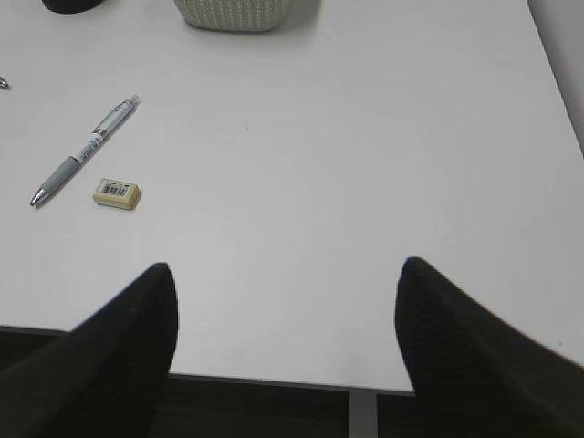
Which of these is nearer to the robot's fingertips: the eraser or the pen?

the eraser

